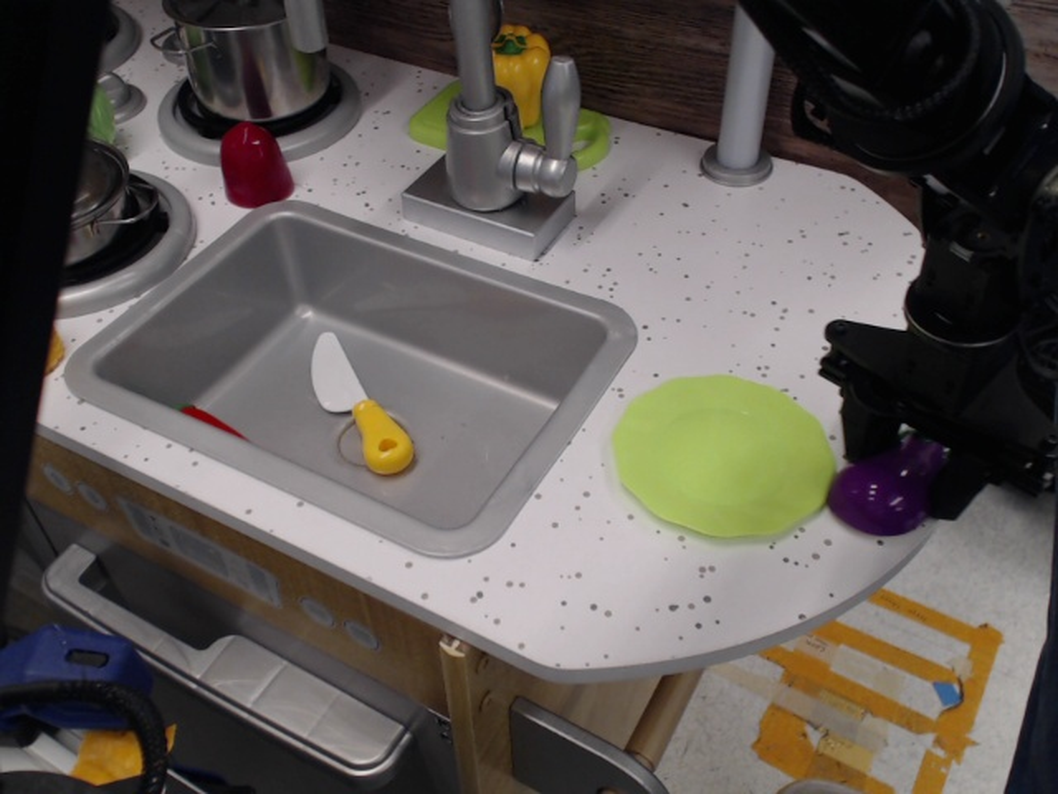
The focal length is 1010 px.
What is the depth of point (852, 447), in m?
0.448
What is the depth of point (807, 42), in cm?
21.6
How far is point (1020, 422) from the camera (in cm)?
38.6
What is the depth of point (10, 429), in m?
0.154
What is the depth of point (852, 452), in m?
0.450
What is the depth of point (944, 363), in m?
0.379
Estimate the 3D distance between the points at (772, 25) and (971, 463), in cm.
24.3
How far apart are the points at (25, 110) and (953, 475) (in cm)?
37.3
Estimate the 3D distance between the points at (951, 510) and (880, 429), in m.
0.048
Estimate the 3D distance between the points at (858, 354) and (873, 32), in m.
0.208
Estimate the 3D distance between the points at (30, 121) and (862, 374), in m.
0.361
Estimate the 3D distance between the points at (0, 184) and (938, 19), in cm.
20.2
